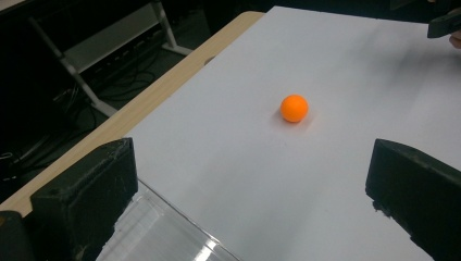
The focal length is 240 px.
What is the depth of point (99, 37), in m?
1.559
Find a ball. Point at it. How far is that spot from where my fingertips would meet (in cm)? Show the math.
Where the fingertips would meet: pixel (250, 146), depth: about 11.4 cm
Ball: pixel (294, 109), depth: about 33.9 cm
Forward = object depth - fingertip depth = 33.9 - 11.4 = 22.5 cm
Right of the fingertips: about 8.2 cm
Down from the fingertips: about -3.8 cm
Total distance = sqrt(forward^2 + right^2 + down^2) = sqrt(22.5^2 + 8.2^2 + (-3.8)^2) = 24.2 cm
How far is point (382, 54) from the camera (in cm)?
43.0
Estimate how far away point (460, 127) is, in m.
0.309
